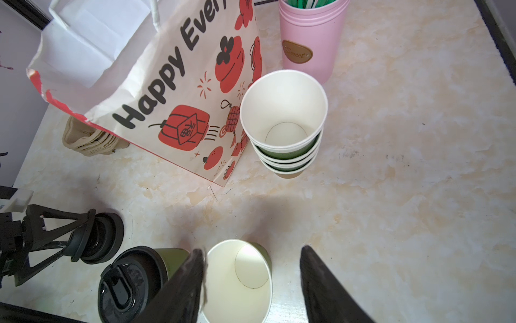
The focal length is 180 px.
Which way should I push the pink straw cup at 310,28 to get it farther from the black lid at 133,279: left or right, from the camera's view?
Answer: Right.
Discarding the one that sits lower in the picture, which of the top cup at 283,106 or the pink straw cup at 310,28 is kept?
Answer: The pink straw cup.
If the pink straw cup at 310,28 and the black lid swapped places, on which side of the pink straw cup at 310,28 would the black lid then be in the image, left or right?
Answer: Right.
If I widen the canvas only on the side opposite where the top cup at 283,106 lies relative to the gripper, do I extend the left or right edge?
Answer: Left.
